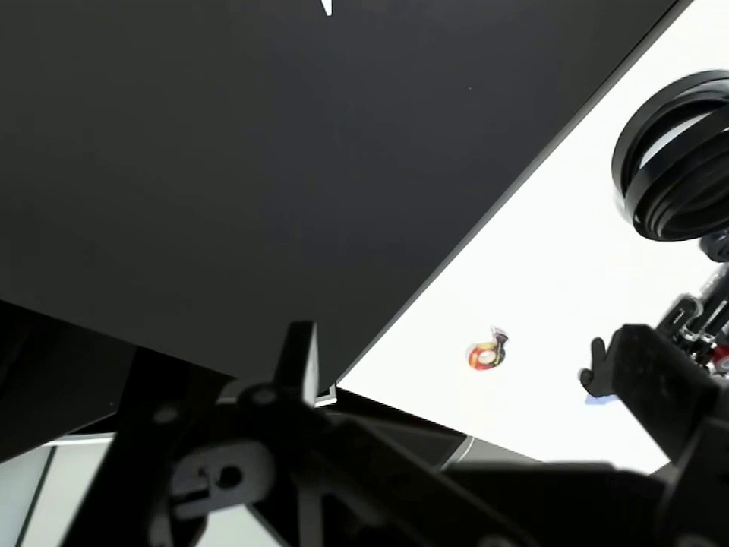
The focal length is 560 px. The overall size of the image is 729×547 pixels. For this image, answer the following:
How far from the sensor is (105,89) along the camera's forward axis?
58.8 cm

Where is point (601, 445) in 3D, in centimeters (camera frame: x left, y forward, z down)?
(-50.0, 117.7, 36.5)

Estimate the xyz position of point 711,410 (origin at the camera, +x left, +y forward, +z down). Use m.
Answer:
(-0.072, 0.115, 0.028)

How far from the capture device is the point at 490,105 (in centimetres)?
65.0

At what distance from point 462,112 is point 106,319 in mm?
556

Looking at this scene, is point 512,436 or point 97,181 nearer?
point 97,181

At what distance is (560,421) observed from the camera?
43.31 inches

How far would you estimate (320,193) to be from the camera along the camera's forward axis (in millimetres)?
699

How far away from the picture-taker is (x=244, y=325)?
2.702ft

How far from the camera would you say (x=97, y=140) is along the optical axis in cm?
62.1

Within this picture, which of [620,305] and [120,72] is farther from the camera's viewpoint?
[620,305]

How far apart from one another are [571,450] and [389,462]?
1.220 m

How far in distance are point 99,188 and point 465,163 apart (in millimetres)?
442

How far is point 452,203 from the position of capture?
731 millimetres

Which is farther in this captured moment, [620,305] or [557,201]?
[620,305]

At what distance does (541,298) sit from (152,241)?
0.579m

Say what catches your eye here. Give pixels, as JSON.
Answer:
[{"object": "small colourful ring", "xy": [487, 352]}]

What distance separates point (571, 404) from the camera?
107.0 cm
